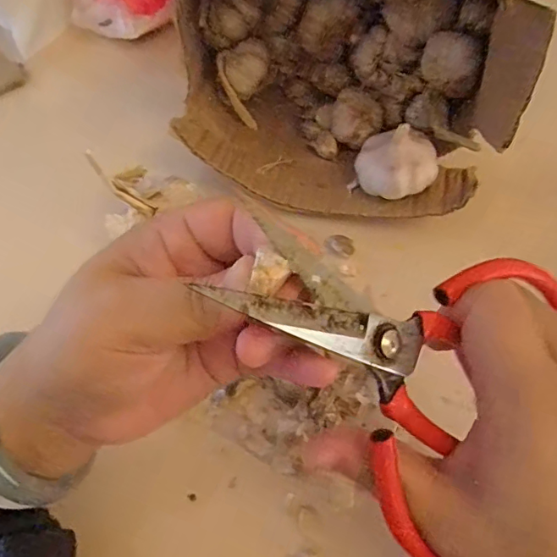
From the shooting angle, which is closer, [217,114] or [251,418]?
[251,418]

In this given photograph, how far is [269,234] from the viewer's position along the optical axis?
153mm

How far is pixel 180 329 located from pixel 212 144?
23.8 cm

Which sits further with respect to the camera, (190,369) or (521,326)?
(190,369)

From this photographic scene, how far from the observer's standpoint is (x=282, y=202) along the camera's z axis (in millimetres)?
374

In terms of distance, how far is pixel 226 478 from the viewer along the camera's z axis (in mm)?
286

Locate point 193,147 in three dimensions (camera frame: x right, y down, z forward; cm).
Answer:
(-6.2, -9.5, 36.3)

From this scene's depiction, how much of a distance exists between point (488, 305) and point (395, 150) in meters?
0.188

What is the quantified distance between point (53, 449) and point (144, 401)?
4.2 centimetres

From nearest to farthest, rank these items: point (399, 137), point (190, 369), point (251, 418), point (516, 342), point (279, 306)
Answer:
1. point (279, 306)
2. point (516, 342)
3. point (190, 369)
4. point (251, 418)
5. point (399, 137)

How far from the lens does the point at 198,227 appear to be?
0.188 metres

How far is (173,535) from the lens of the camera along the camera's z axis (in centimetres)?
27.5

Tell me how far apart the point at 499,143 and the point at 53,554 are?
32.0cm

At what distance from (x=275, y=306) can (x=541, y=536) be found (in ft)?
0.383

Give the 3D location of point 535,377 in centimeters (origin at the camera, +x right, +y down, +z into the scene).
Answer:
(8.6, 3.3, 16.7)

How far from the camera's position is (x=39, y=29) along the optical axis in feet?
1.563

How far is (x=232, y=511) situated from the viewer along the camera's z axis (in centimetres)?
28.0

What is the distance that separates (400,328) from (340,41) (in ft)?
1.034

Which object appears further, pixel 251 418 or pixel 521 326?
pixel 251 418

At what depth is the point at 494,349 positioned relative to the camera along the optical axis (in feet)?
0.572

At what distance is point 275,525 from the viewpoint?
27.5 cm

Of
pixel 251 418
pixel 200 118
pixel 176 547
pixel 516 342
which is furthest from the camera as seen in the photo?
pixel 200 118

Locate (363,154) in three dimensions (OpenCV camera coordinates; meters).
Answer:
(0.061, -0.090, 0.361)
